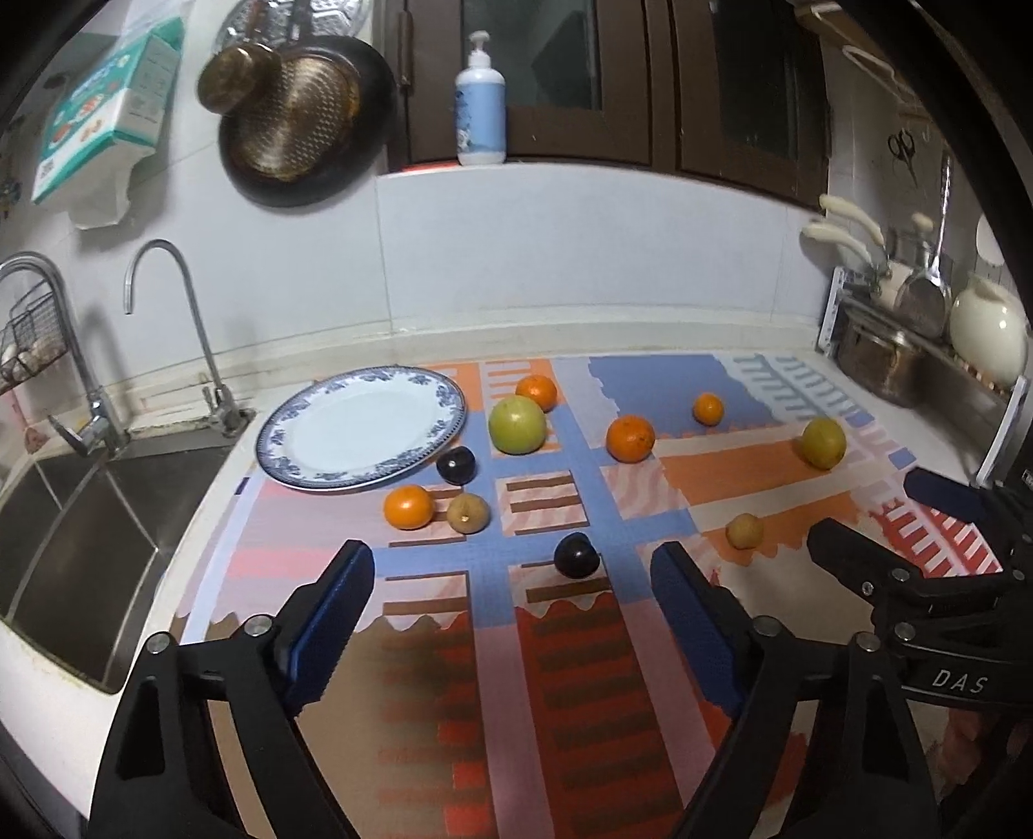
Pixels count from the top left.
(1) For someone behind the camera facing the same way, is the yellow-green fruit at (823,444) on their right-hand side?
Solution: yes
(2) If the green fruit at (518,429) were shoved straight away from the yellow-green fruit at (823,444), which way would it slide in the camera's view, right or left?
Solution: left
